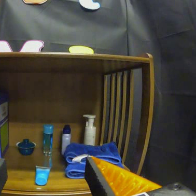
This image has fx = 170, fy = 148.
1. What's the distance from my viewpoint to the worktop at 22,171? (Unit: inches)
17.5 in
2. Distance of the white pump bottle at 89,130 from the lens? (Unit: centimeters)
63.7 cm
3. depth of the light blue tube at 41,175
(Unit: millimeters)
429 mm
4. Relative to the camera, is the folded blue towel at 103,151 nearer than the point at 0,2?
yes
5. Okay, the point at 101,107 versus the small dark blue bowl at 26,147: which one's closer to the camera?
the small dark blue bowl at 26,147
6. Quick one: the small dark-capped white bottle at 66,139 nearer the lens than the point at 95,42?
yes
